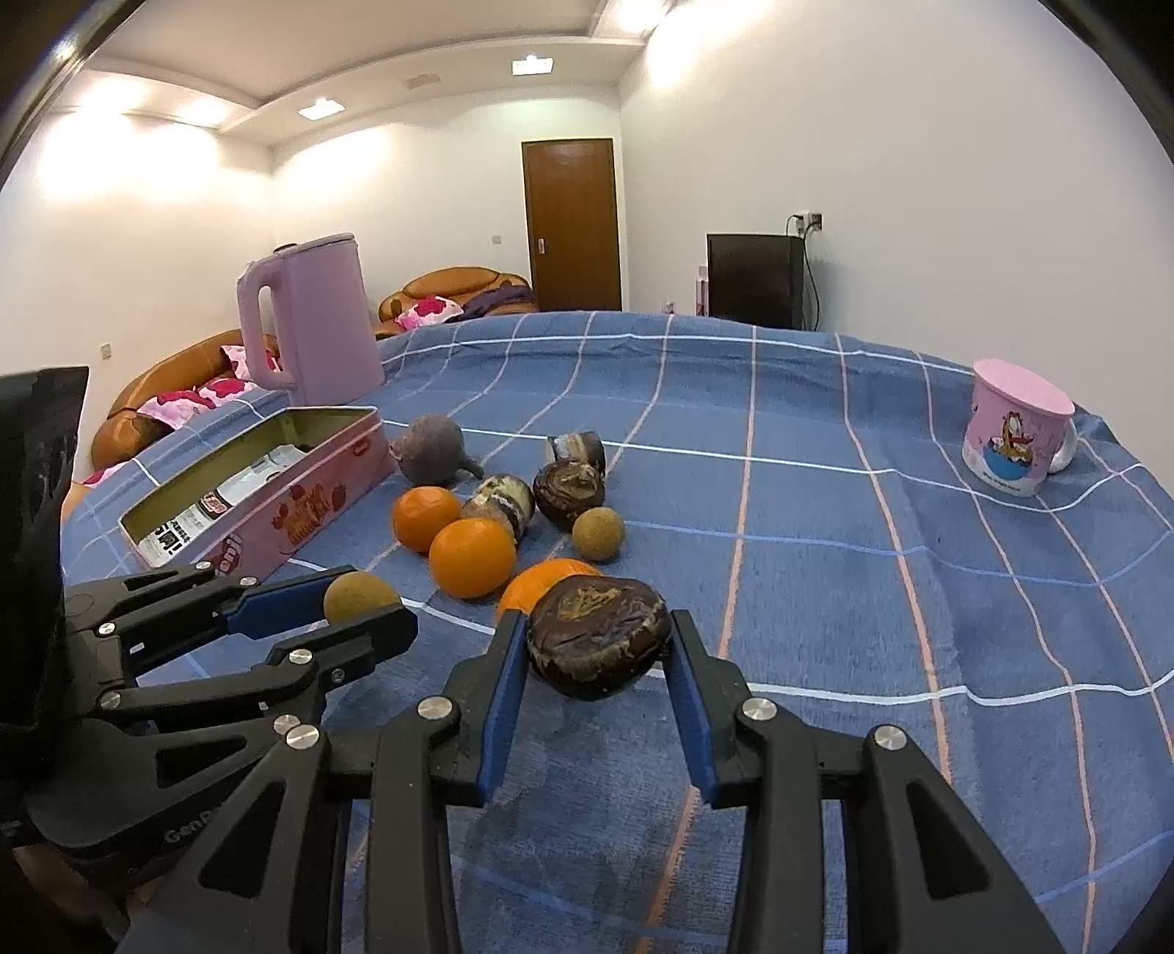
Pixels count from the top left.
width across the dark brown wrinkled fruit at pixel (599, 634): 0.03 metres.
camera-nearest of the door at pixel (571, 223) and the dark brown wrinkled fruit at pixel (599, 634): The dark brown wrinkled fruit.
